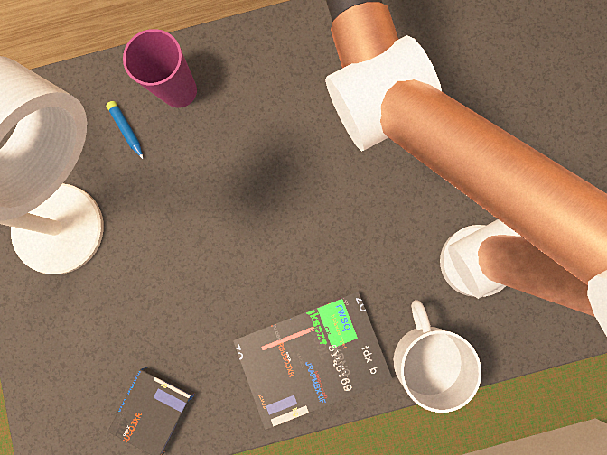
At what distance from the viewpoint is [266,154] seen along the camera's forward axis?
0.775 metres

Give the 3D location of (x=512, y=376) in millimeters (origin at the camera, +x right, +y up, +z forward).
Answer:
(266, -189, 714)

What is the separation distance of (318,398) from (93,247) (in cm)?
35.2

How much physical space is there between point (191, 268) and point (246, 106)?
233mm

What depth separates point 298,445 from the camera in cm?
156.4

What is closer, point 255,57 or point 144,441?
point 144,441

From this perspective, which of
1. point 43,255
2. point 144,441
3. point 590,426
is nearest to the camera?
point 144,441

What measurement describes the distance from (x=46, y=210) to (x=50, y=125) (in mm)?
390

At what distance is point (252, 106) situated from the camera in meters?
0.785

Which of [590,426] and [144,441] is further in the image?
[590,426]

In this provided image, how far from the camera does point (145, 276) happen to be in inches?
30.16

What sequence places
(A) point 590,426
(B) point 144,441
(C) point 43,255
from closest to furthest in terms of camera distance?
(B) point 144,441, (C) point 43,255, (A) point 590,426

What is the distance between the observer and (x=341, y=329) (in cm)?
72.1

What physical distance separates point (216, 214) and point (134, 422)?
11.01 inches

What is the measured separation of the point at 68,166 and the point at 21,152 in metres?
0.036

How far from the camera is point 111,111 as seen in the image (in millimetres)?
785

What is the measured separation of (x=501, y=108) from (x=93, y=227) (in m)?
0.566

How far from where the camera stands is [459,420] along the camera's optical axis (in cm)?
153.8

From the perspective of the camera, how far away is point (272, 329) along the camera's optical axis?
72.8 cm

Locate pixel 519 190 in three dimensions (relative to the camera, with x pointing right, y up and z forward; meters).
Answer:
(0.139, 0.024, 0.360)

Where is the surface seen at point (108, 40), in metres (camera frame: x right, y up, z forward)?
(-0.336, 0.324, 1.006)

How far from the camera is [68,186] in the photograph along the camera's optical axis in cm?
77.6
